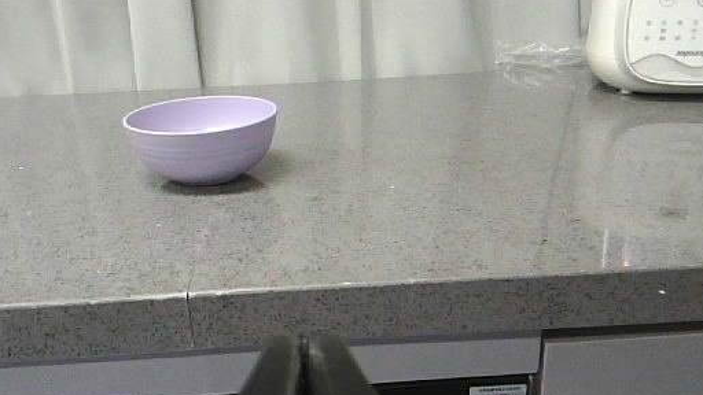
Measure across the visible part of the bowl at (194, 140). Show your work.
Physical span ≈ 11.2 cm
Opposite edges: (132, 140), (271, 140)
Span in pixels = 271 - 132 = 139 px
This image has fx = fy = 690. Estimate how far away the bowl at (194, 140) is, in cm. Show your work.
Depth = focal length * physical span / span in pixels = 690 * 11.2 / 139 = 55.6 cm
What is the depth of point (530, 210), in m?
0.508
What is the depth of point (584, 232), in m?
0.467
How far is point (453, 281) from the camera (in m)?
0.414
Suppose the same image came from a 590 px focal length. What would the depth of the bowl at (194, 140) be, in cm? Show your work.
Depth = focal length * physical span / span in pixels = 590 * 11.2 / 139 = 47.5 cm
